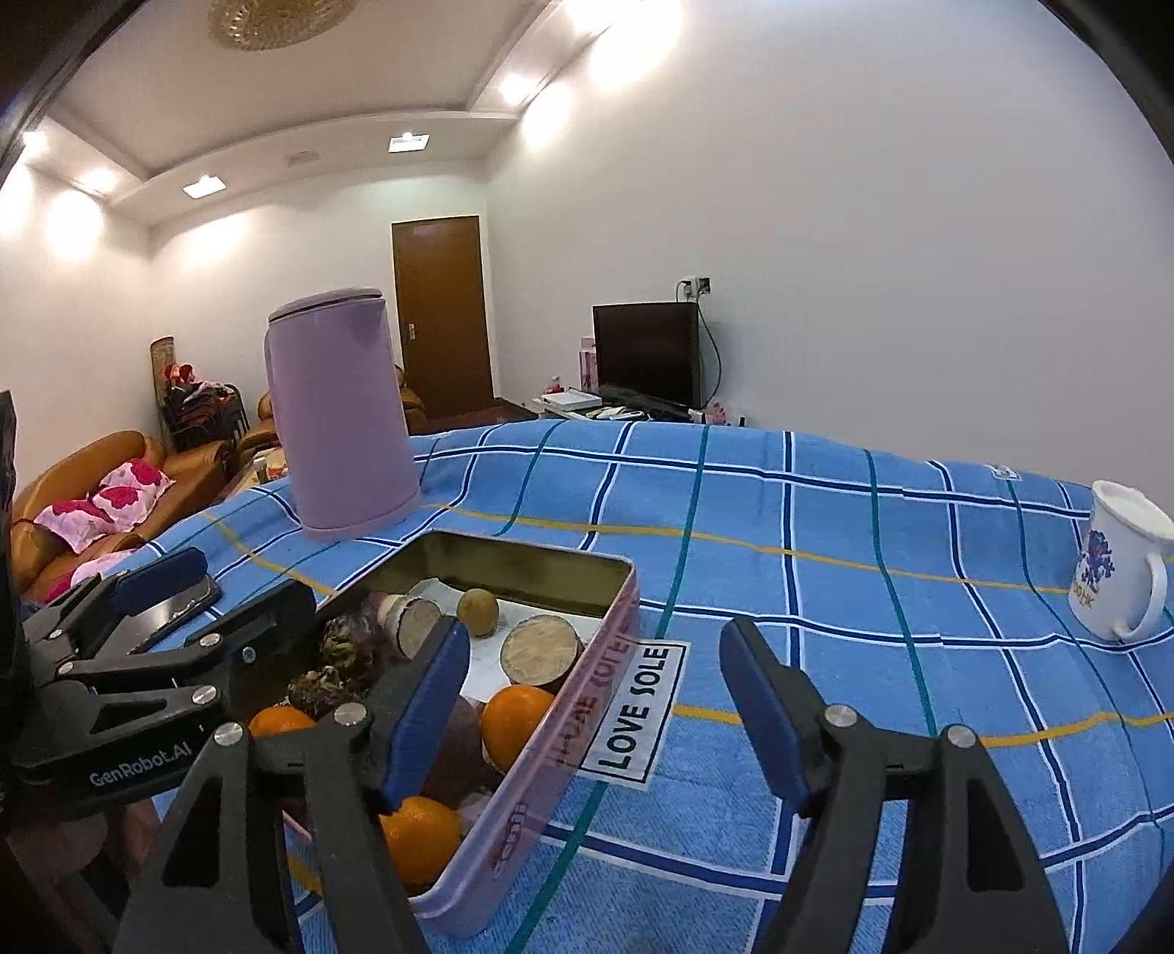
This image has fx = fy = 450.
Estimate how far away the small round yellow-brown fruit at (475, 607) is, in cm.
26.2
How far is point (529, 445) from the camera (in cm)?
44.3
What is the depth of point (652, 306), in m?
1.795
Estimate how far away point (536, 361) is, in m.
3.431
